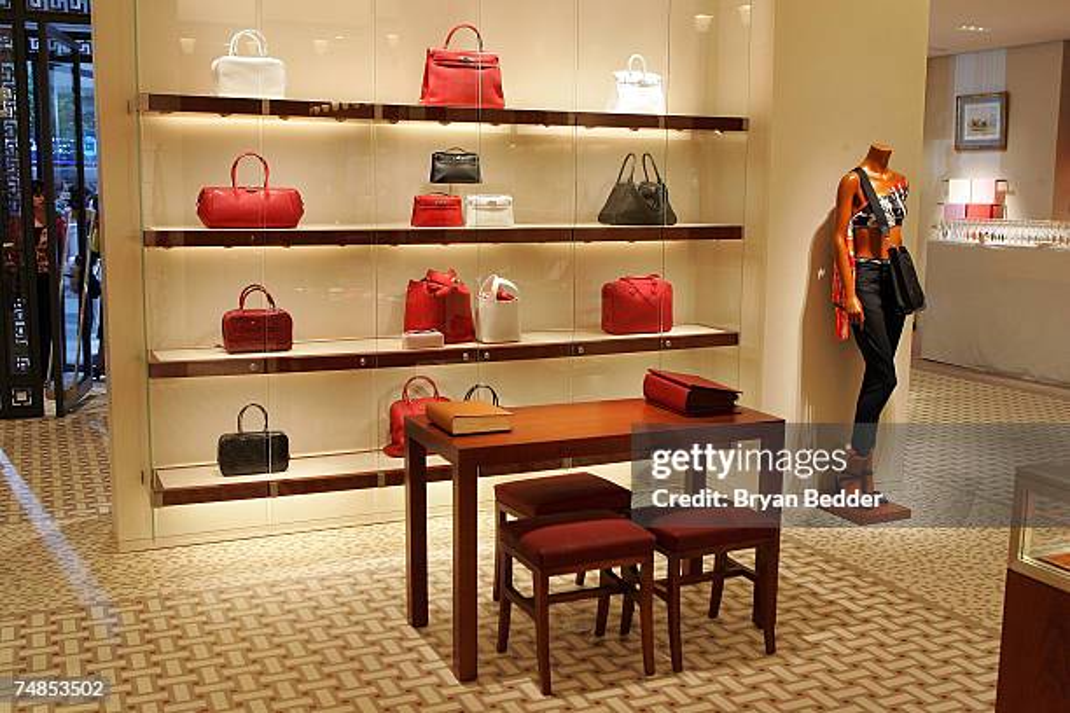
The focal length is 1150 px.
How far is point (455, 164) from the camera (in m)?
5.13
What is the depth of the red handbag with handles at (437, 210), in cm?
507.0
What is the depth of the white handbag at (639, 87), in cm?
545.7
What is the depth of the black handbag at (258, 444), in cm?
480.5
